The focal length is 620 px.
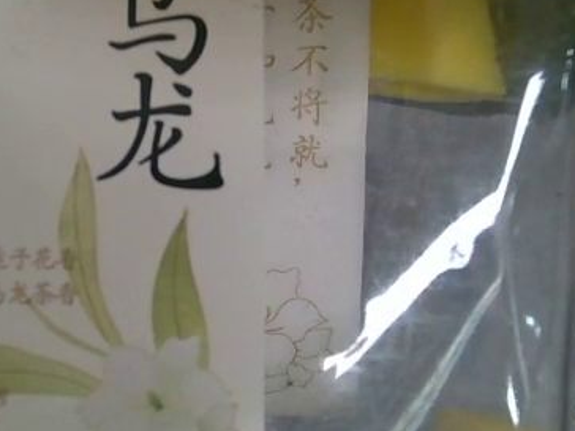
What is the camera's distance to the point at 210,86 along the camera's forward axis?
6.1 cm

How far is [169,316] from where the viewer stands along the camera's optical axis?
0.195 ft

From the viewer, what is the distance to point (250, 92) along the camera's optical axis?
0.062 m

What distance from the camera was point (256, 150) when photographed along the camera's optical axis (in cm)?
6.2

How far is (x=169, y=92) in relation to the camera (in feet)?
0.197

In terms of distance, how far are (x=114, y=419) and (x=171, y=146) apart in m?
0.027

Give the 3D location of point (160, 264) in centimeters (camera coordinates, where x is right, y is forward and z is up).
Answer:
(-1.2, 6.0, -0.5)

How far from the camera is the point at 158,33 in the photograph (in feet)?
0.196

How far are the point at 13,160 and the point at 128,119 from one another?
1.2 cm

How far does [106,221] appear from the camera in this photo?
59 mm

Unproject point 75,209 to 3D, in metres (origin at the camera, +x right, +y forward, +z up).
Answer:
(-0.020, 0.058, 0.001)

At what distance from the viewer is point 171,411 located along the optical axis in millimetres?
59

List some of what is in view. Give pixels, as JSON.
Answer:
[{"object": "clear bottle", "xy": [108, 228]}]
